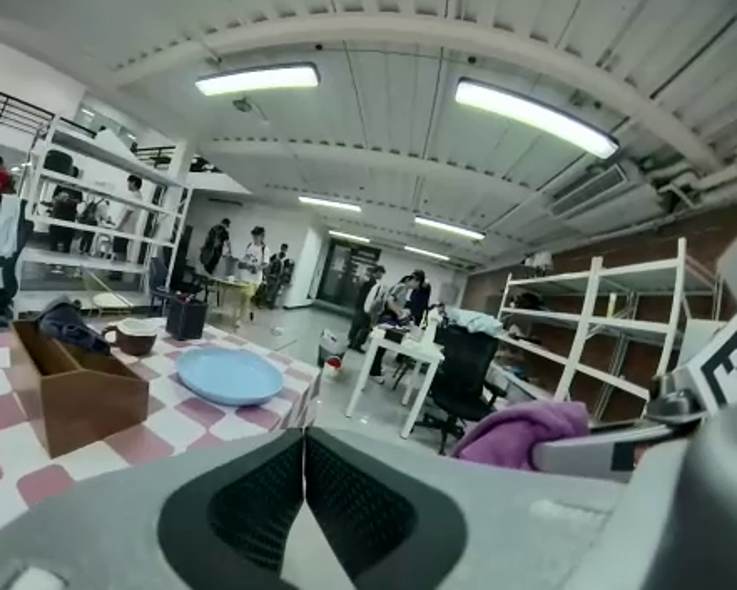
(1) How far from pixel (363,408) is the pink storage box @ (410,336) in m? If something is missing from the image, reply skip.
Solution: skip
